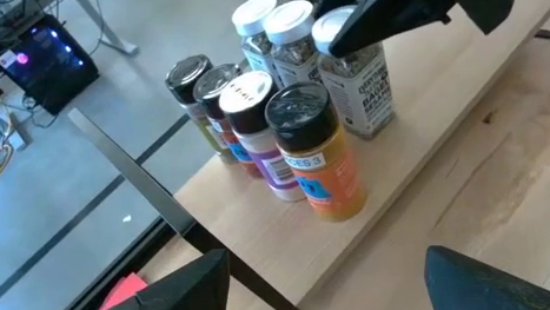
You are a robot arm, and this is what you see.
Question: Does nudging the white-lidded spice jar seen at [247, 15] on its right side, as the camera sees it, move it farther or closer, relative to the pale-lidded spice jar seen at [352, 73]?
Answer: farther

Question: If this camera image were flipped horizontally once, which side of the white-lidded spice jar seen at [247, 15] would the pale-lidded spice jar seen at [352, 73] be on: right or left?
Answer: left

